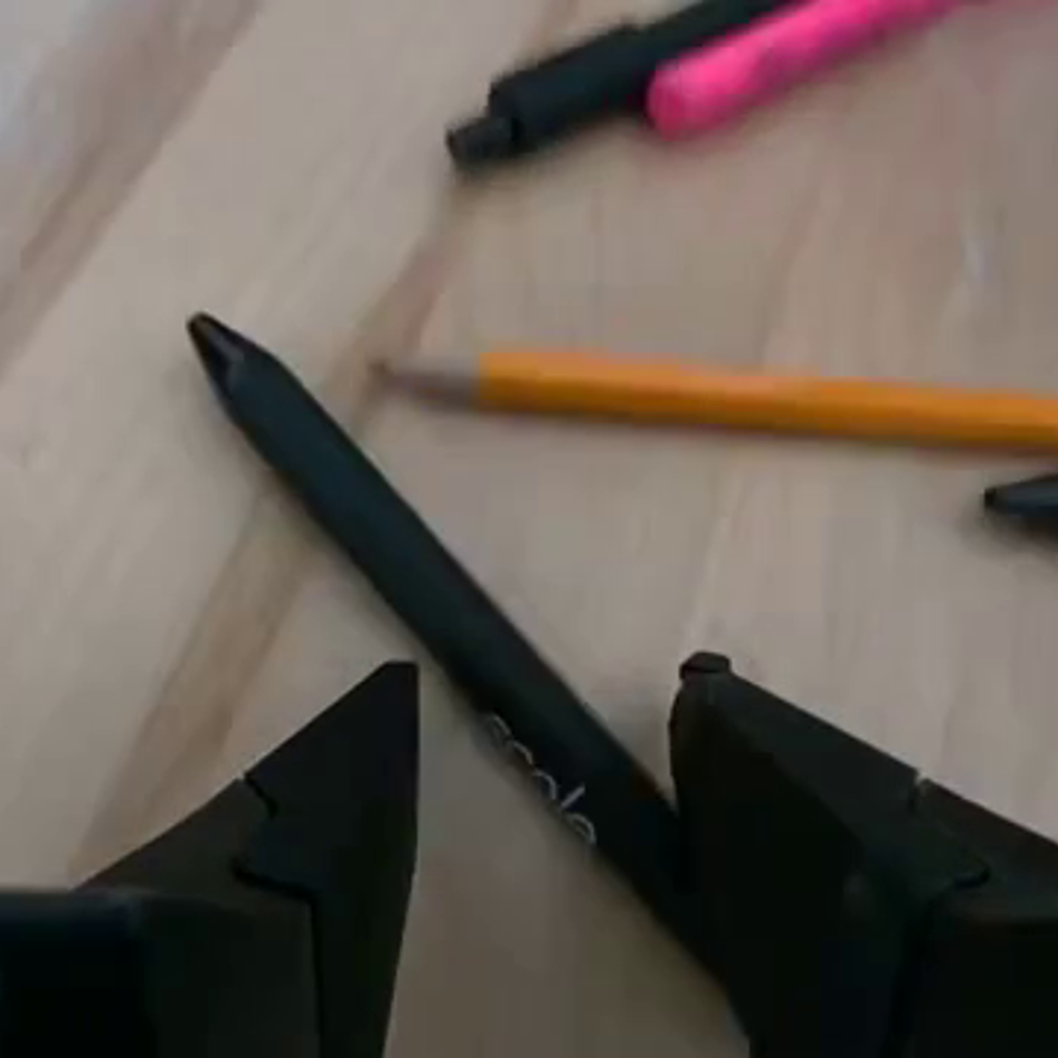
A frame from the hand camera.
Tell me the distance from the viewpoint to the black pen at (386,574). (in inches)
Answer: ~4.5 inches
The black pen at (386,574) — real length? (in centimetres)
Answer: ~9.0 centimetres
